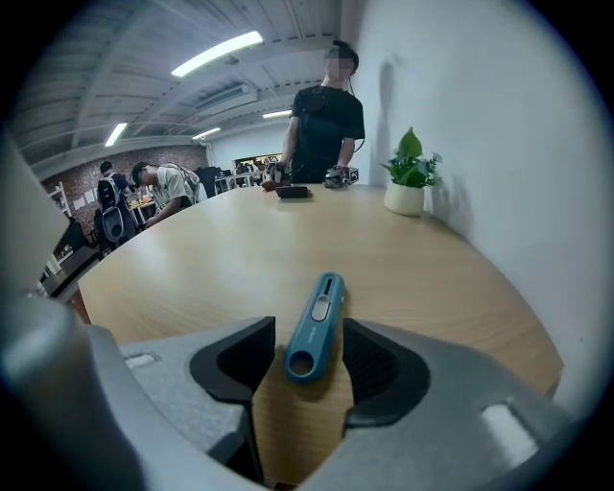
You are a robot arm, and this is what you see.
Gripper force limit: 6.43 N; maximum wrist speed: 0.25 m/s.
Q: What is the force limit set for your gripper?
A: My gripper force limit is 6.43 N.
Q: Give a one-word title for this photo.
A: Workspace
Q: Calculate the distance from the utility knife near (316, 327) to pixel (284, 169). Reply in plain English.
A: Estimated: 83.1 cm.
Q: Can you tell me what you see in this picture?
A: A small blue tool with a sliding button lies on a light wooden table between two dark gripper jaws, with a potted plant and a person in black at the far side and more people in the room behind.
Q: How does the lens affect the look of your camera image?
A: It gives a wide, fisheye-like view with curved lines and dark corners.
